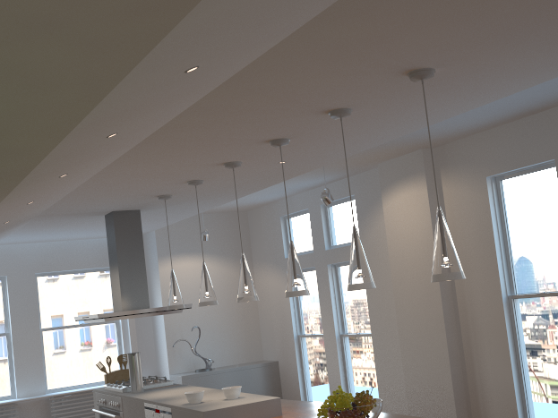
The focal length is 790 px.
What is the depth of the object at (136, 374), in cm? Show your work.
Opposite edges: (133, 352), (137, 392)
Physical size ≈ 36.3 cm
Size in the image = √((137 - 133)² + (392 - 352)²) = 40 px
Depth = focal length · physical size / size in the image = 790 · 36.3 / 40 = 716.9 cm
